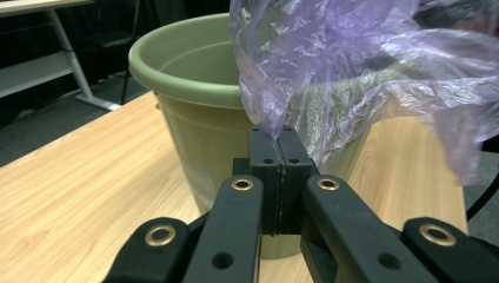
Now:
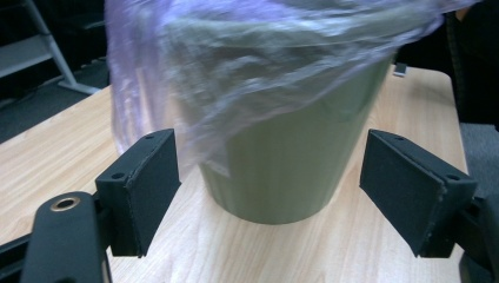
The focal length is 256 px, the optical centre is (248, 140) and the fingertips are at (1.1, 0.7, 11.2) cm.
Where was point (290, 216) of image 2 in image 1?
[278, 253]
